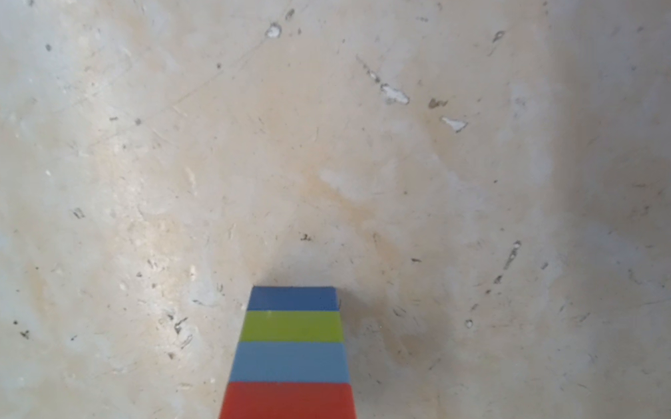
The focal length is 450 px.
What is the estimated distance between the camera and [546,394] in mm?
182

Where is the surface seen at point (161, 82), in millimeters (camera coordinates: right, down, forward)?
(-58, -39, 144)

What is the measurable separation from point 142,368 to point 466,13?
0.166m

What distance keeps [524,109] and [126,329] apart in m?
0.161

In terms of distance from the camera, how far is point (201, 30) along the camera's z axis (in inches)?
5.56

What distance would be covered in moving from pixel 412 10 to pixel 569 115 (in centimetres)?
6.0

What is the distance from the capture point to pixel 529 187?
160 mm

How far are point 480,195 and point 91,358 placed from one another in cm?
15.9

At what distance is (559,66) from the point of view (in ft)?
0.494

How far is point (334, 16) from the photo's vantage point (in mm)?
143

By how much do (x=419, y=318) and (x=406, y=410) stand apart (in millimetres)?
39

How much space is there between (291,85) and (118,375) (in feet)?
0.414

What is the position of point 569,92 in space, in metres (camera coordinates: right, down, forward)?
(0.073, -0.034, 0.153)

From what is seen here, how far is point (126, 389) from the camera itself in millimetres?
172

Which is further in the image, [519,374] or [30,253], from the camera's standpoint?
[519,374]

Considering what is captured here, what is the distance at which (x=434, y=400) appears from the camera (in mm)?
180

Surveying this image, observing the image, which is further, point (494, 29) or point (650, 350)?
point (650, 350)

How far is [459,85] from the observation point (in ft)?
0.493

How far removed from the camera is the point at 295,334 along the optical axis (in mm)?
137

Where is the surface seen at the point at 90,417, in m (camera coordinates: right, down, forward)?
(-0.103, 0.082, 0.175)
